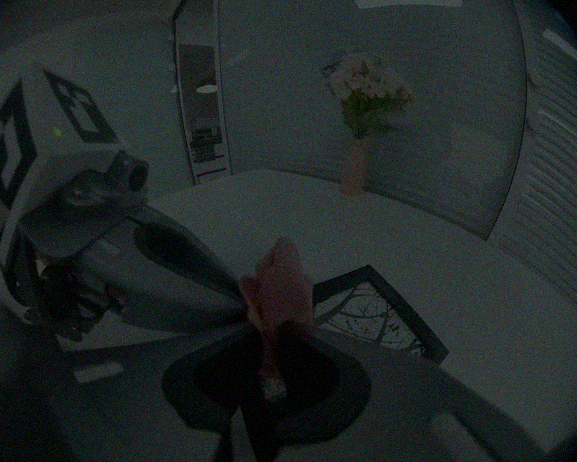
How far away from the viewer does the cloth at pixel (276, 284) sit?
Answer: 100 millimetres
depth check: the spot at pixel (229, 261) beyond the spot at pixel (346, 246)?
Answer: no
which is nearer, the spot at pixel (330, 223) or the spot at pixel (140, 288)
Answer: the spot at pixel (140, 288)
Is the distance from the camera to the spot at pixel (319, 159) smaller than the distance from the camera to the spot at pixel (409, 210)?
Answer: no
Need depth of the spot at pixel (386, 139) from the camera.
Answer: 344 millimetres
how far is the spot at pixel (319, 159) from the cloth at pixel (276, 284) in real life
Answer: 488 millimetres
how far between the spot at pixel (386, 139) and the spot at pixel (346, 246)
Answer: 326 millimetres
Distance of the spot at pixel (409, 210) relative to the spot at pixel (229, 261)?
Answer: 383 millimetres
